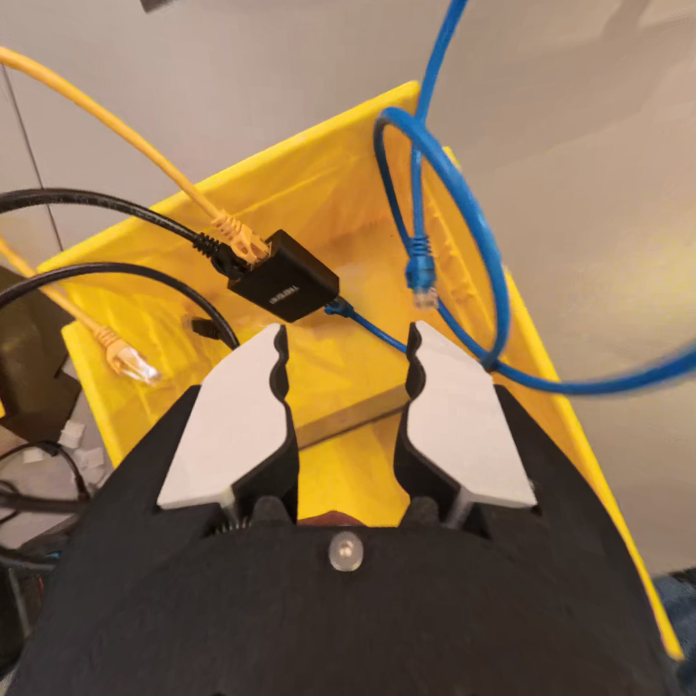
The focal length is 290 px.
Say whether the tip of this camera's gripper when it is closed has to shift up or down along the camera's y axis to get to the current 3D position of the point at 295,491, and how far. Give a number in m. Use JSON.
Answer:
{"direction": "down", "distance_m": 0.126}

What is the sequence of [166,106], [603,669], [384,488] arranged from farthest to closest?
[166,106] → [384,488] → [603,669]

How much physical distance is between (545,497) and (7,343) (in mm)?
424

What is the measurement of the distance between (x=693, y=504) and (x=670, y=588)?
0.113 m

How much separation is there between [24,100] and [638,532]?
0.635m

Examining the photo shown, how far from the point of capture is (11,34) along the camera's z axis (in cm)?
26.9

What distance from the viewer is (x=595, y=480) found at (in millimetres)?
128

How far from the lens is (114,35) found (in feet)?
0.855

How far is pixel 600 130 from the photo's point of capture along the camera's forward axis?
0.226 meters

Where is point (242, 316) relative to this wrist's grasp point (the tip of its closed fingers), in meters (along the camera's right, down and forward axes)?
(-0.089, -0.016, 0.103)

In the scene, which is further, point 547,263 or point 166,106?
point 166,106

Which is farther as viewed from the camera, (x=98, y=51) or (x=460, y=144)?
(x=98, y=51)

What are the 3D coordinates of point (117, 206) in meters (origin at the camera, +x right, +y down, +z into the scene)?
(-0.107, -0.066, 0.136)

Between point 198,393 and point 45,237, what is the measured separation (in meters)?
0.326

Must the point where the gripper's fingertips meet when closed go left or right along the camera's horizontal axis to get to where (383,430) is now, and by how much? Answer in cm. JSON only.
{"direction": "right", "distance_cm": 2.9}

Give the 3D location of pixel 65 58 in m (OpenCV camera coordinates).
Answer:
(-0.256, -0.262, 0.265)

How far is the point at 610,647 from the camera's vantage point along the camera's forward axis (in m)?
0.042

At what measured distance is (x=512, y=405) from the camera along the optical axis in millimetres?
83

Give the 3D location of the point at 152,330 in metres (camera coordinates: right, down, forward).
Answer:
(-0.135, -0.012, 0.202)

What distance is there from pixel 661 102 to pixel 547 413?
0.892ft

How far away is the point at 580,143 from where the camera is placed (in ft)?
0.745

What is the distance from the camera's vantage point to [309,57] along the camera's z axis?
24.6cm

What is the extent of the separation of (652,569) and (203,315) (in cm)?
40.2

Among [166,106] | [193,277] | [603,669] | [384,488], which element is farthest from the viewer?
[166,106]

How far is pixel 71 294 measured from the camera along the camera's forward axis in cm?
16.1

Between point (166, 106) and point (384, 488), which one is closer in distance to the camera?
point (384, 488)

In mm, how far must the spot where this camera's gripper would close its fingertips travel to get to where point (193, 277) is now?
135
